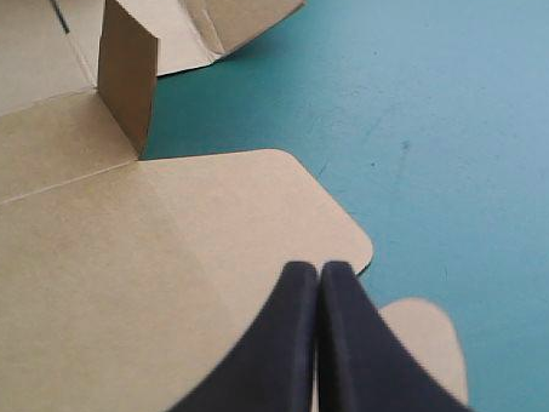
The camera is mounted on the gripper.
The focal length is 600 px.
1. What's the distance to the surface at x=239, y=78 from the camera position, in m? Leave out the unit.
0.497
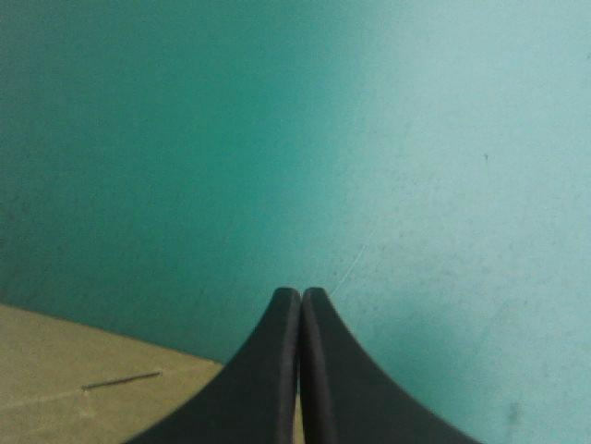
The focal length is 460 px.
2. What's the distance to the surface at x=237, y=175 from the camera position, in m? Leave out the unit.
0.317
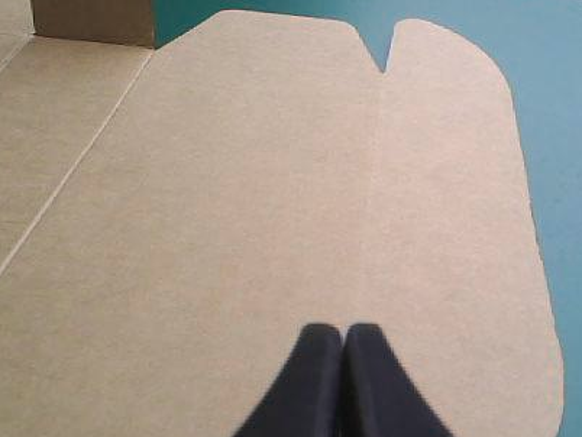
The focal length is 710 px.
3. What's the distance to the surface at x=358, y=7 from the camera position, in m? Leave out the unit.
0.636
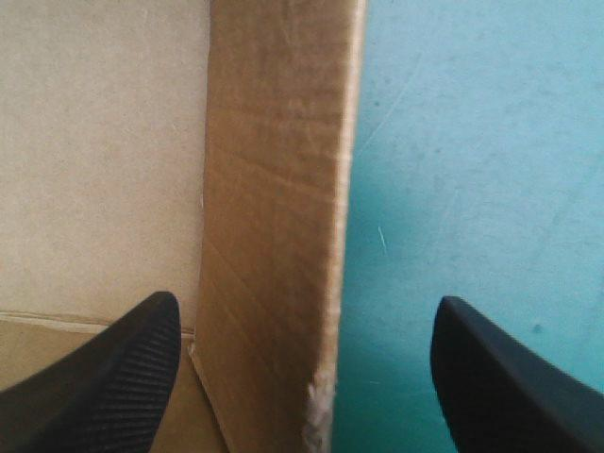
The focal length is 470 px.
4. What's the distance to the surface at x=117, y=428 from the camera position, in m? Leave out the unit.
0.086
